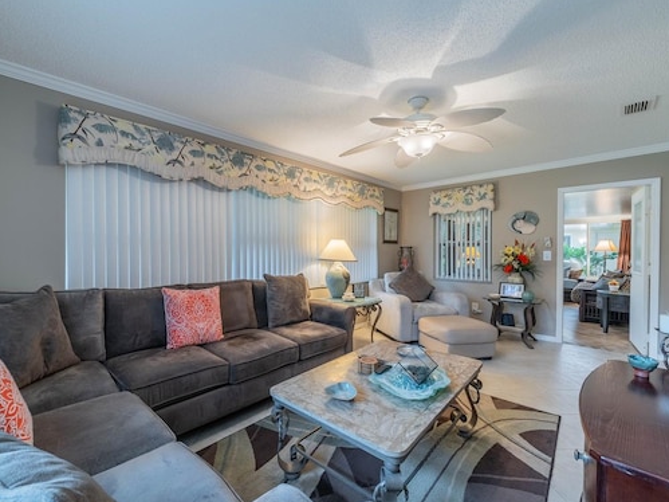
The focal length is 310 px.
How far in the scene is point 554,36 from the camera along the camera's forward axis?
1734 mm

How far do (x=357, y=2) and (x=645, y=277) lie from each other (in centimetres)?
436

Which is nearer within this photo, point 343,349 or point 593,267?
point 343,349

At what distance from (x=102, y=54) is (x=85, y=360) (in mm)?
1909

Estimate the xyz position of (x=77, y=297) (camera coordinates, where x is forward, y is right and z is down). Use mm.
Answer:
(2045, -1748, 311)

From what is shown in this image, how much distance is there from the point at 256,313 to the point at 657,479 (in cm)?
271

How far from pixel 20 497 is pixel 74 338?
204 centimetres

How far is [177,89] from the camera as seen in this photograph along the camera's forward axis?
2.26 m

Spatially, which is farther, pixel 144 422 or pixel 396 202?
pixel 396 202

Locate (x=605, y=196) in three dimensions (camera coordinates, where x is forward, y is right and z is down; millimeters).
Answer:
(5531, 4564, -924)

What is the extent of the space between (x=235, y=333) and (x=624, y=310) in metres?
5.78

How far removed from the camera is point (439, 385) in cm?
171

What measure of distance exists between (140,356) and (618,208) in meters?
9.14

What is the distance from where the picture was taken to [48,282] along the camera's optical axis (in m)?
2.15

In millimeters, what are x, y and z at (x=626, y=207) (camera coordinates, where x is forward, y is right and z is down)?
(6916, 6142, -925)

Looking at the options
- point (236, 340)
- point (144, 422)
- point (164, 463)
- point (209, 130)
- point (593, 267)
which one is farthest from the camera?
point (593, 267)

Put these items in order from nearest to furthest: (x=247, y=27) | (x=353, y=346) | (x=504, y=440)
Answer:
(x=247, y=27), (x=504, y=440), (x=353, y=346)

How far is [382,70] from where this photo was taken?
2.00 meters

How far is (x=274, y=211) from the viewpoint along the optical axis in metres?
3.62

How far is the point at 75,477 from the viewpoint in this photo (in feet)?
1.44

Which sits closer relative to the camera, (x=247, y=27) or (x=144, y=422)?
(x=144, y=422)

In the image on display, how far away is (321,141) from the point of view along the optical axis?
3331mm

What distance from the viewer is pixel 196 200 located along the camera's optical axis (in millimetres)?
2922
